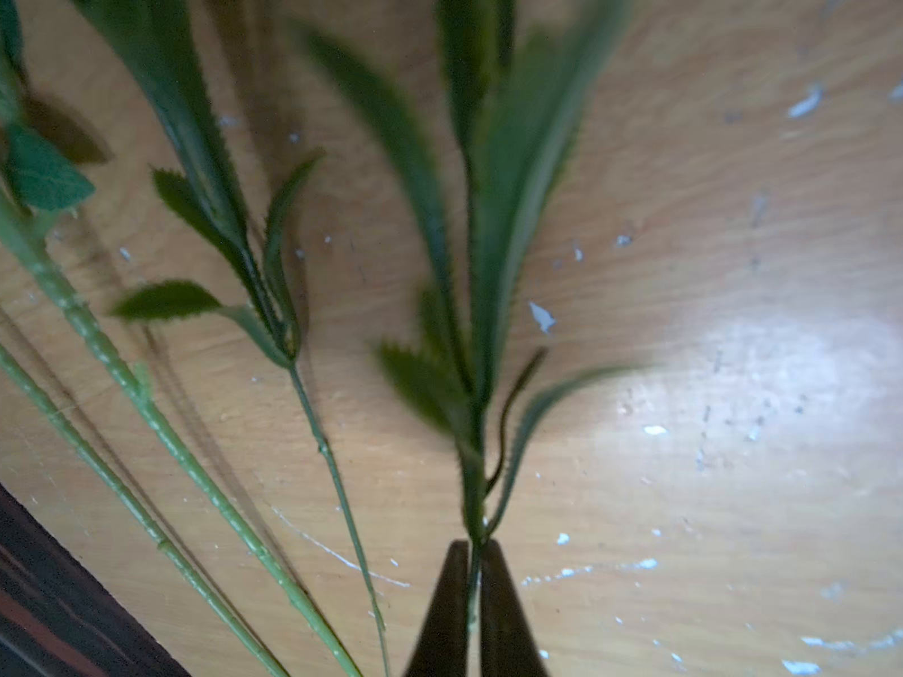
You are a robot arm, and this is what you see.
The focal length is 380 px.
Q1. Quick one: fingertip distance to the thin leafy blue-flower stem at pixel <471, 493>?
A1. It measures 0.020 m.

